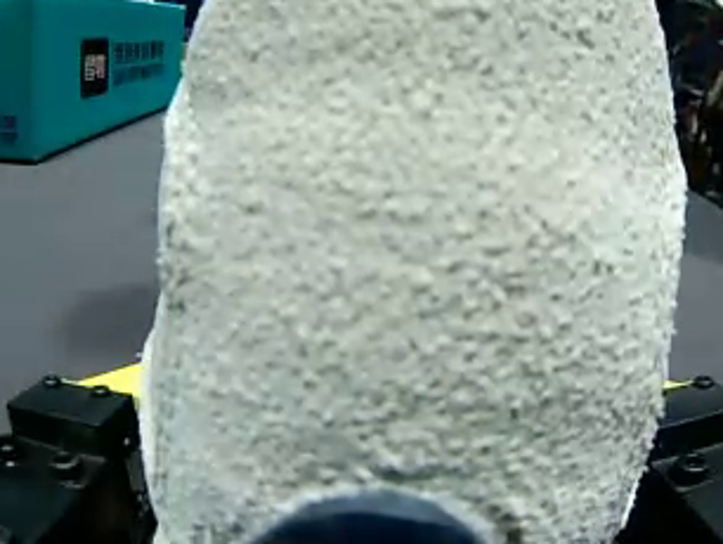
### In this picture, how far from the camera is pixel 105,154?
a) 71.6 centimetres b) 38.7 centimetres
b) 38.7 centimetres

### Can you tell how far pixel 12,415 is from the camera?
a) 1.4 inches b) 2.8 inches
b) 2.8 inches

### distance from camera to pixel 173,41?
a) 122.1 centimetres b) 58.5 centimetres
b) 58.5 centimetres

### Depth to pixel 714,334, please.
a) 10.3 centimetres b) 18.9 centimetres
b) 18.9 centimetres

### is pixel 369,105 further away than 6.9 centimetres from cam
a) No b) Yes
a) No

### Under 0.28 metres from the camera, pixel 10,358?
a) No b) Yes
b) Yes

